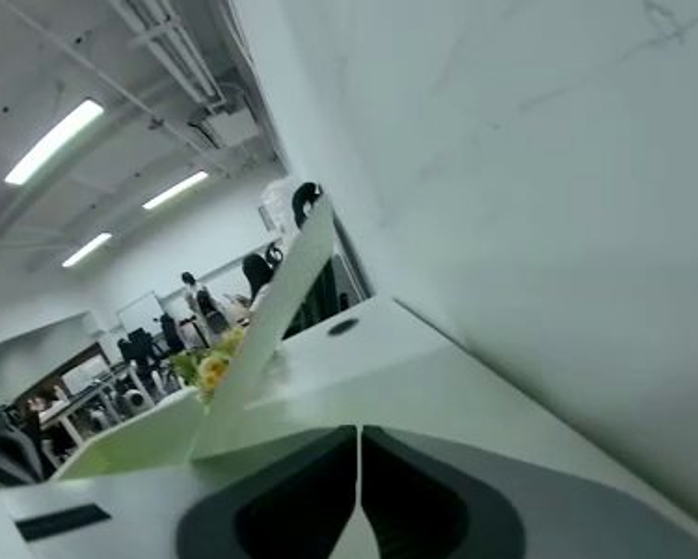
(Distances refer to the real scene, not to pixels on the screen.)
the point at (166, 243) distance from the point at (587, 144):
5.89 m.
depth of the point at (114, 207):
4.11 m.
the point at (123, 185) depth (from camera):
4.06 m.
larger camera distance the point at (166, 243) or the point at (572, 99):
The point at (166, 243).
